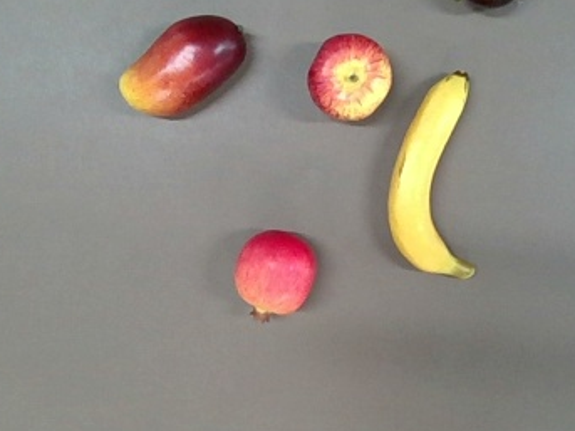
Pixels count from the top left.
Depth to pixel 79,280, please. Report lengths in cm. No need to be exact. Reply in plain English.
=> Along the camera's viewing axis, pixel 79,280 is 66 centimetres out.
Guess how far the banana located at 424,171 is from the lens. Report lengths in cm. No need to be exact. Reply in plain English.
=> The depth of the banana located at 424,171 is 60 centimetres.
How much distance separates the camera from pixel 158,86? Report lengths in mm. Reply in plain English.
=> Pixel 158,86 sits 588 millimetres from the camera.
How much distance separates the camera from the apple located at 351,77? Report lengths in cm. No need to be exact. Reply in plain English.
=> Relative to the camera, the apple located at 351,77 sits at a depth of 56 centimetres.
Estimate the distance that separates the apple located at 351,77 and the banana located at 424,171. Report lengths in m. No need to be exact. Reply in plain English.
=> The segment joining the apple located at 351,77 and the banana located at 424,171 has a length of 0.11 metres.
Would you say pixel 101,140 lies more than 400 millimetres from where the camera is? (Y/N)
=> Y
